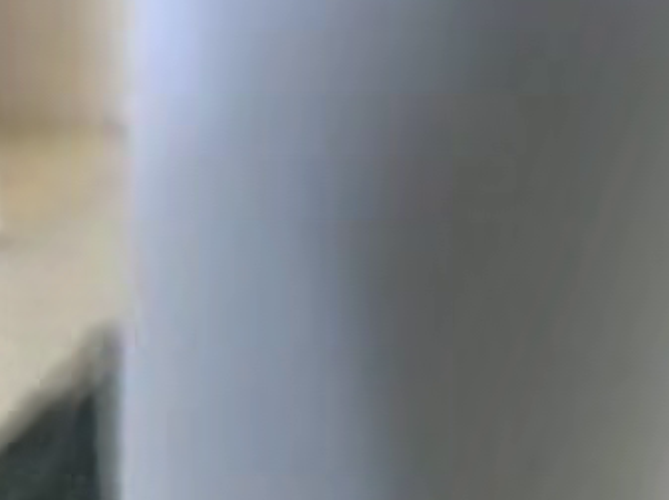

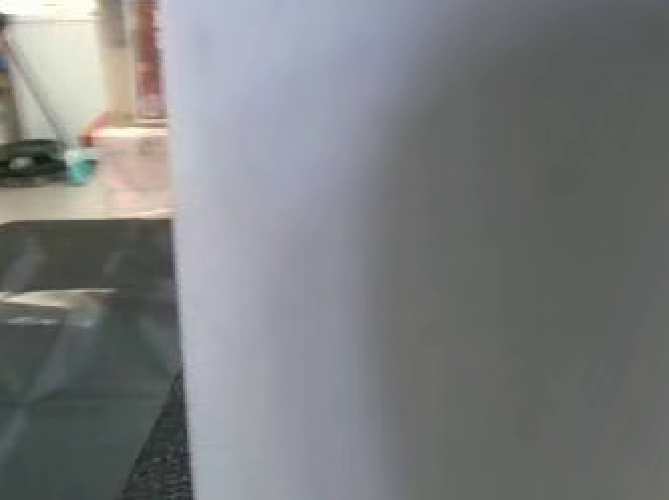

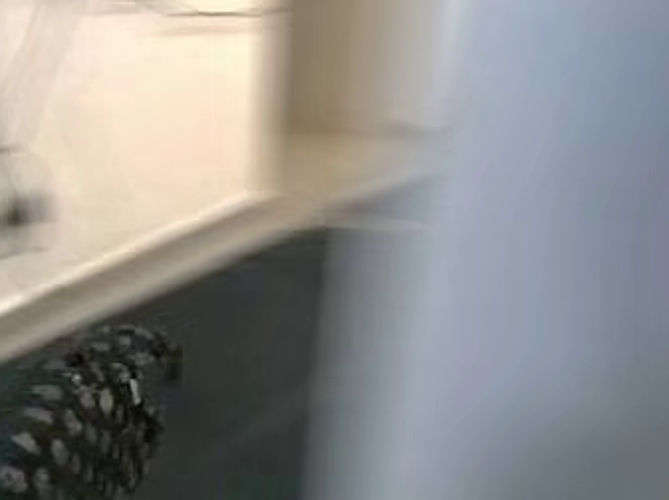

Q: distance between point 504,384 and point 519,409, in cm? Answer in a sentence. The vector from point 504,384 to point 519,409 has a length of 0.2 cm.
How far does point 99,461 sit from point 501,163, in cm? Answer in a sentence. The estimated distance from point 99,461 to point 501,163 is 4.5 cm.
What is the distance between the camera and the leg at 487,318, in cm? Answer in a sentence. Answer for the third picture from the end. From the lens, the leg at 487,318 is about 5.2 cm away.
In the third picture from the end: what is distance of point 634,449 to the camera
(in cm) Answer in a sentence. Along the camera's viewing axis, point 634,449 is 5.7 cm out.
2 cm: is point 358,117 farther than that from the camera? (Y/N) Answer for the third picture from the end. Y
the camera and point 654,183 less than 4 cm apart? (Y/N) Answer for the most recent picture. N
